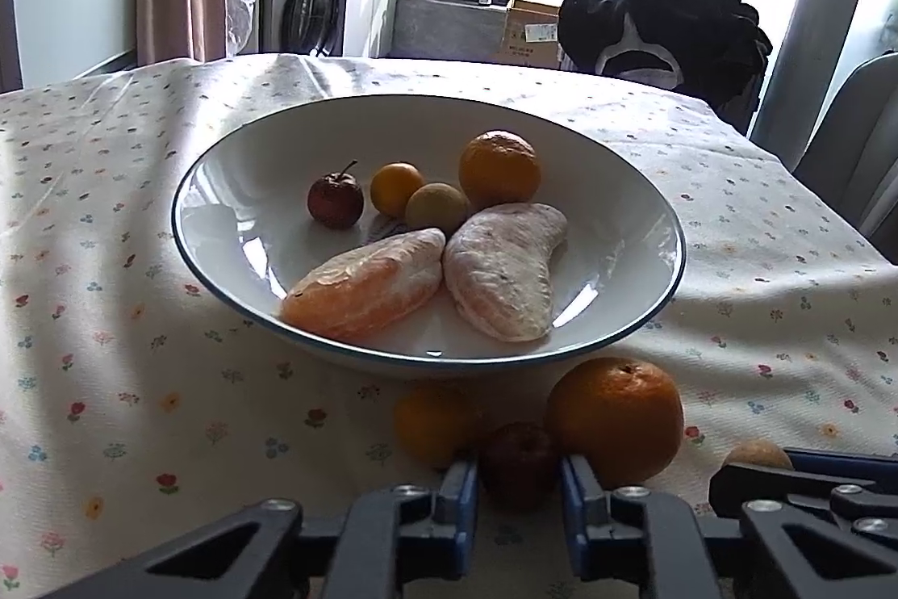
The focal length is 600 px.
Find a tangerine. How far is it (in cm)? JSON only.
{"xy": [611, 412], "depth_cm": 16.6}
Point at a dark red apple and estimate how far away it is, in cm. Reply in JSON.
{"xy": [334, 200], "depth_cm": 24.7}
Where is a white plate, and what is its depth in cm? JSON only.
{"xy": [248, 236], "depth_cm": 22.7}
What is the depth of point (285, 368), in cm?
19.4
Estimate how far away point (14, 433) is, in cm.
14.1
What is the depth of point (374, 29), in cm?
227.5
